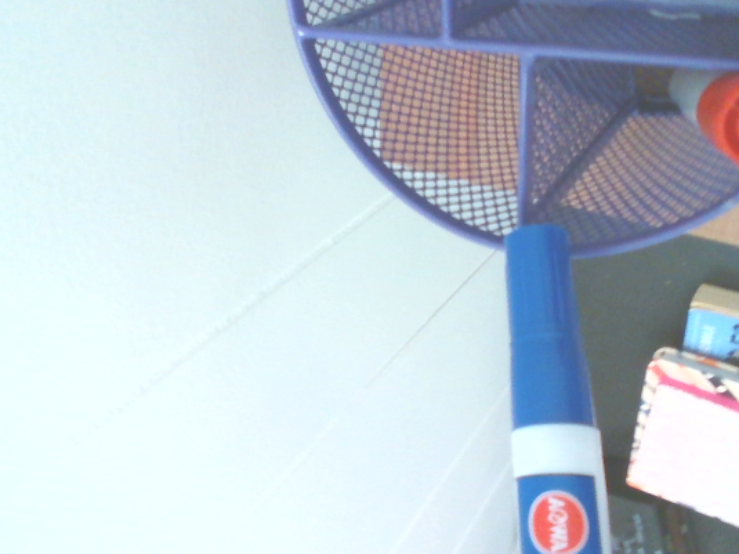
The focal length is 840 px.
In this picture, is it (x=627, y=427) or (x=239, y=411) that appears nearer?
(x=239, y=411)

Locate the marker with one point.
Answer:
(542, 383)

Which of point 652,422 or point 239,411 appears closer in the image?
point 239,411

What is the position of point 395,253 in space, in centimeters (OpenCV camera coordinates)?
(1.4, -1.2, 43.5)

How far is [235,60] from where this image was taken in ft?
0.907

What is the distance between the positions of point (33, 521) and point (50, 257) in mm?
76

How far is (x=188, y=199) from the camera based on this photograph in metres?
0.272

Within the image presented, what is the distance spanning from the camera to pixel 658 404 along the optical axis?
2.045 feet

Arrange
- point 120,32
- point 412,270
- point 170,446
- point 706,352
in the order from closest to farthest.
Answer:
point 120,32, point 170,446, point 412,270, point 706,352

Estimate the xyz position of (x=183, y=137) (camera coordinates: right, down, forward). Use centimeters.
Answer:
(-5.8, -4.4, 26.2)

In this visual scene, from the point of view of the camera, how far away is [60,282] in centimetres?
23.1

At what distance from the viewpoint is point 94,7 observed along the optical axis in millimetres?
219

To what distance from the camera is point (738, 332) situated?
59.2 centimetres

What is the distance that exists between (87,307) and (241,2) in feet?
0.361

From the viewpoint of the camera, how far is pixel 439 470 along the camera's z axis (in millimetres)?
585

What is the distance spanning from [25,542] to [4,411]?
4.2 cm

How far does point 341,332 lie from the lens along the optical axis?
15.53 inches

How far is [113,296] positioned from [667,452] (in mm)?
507
